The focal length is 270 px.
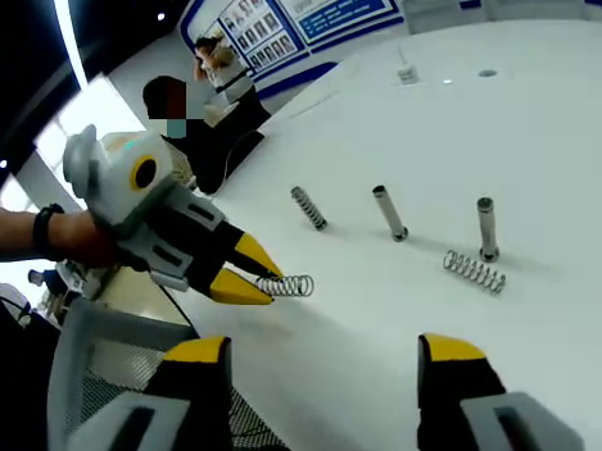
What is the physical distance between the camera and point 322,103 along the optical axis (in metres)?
0.671

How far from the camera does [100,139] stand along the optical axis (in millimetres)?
156

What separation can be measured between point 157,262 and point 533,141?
1.267 feet

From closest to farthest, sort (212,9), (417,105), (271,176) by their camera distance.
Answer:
(417,105) < (271,176) < (212,9)

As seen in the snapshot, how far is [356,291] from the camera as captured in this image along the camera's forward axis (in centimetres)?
22.7

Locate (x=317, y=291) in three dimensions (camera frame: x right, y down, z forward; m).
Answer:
(0.015, 0.063, 0.252)

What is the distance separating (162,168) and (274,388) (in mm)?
202

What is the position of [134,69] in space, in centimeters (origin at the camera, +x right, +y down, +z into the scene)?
(-281.1, -246.7, 324.7)

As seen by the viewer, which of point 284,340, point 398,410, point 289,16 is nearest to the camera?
point 398,410

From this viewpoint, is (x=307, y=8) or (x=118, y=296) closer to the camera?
(x=307, y=8)

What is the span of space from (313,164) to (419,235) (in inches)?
9.92

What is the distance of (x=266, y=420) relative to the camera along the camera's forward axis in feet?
0.591

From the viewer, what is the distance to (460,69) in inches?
16.19

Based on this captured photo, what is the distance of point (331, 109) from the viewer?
23.52 inches

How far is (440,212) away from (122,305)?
3.405m

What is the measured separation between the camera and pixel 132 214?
18.0 cm

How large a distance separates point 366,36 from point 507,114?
2394 millimetres

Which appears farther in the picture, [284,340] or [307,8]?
[307,8]

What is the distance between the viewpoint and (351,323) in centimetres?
20.8

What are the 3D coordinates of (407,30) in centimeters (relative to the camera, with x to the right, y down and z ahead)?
(86.3, -165.1, 170.2)

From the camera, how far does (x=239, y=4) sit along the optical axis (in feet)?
7.931

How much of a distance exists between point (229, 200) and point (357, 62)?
2.439 feet

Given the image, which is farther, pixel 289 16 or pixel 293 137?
pixel 289 16
